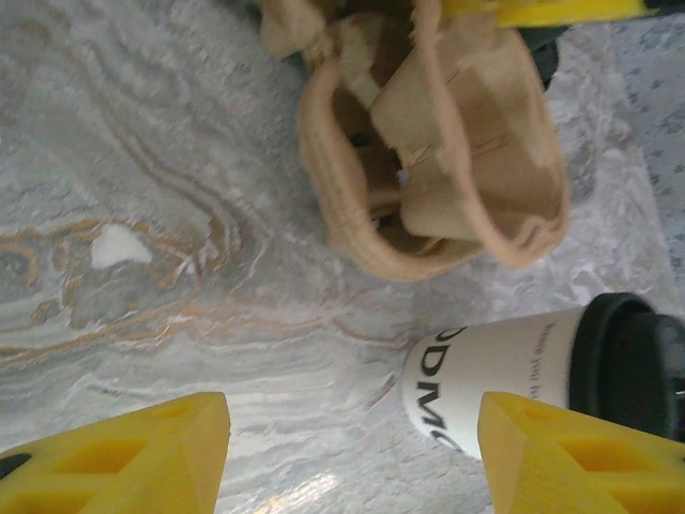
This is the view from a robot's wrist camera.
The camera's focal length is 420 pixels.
[request] Is the takeout coffee located at <514, 369> within a radius of 0.2 metres around the gripper fingertips? (yes/no)
[reply] yes
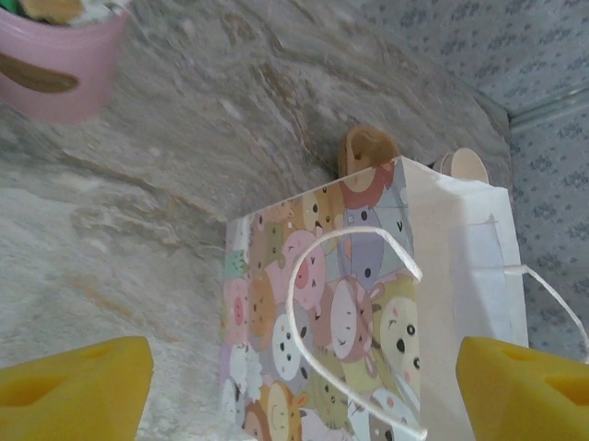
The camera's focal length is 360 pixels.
[request] Is the pink cup located at <60, 69> within a radius of 0.4 metres around the gripper fingertips? (yes/no)
[reply] yes
